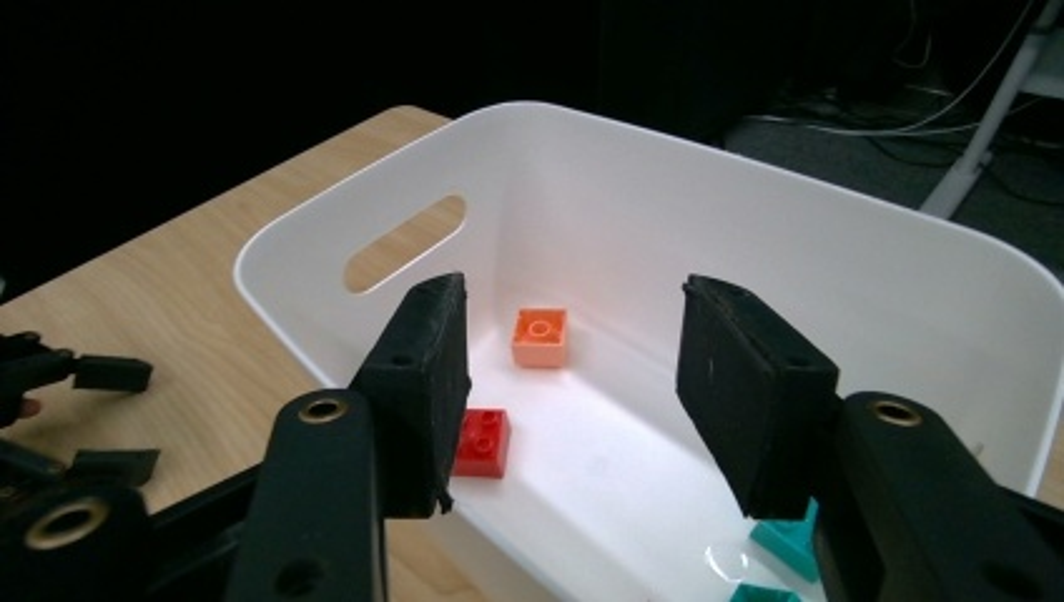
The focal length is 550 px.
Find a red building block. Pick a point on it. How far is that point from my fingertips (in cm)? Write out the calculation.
Where the fingertips would meet: at (573, 332), depth ≈ 11.2 cm
Red building block: at (485, 422), depth ≈ 29.7 cm
Ahead = object depth − fingertip depth = 29.7 − 11.2 = 18.5 cm
Right of the fingertips ≈ -3.3 cm
Down from the fingertips ≈ 6.0 cm
Straight-line distance = √(ahead² + right² + down²) = √(18.5² + (-3.3)² + 6.0²) = 19.7 cm
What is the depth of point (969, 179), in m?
1.456
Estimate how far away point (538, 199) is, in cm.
32.4
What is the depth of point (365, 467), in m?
0.059
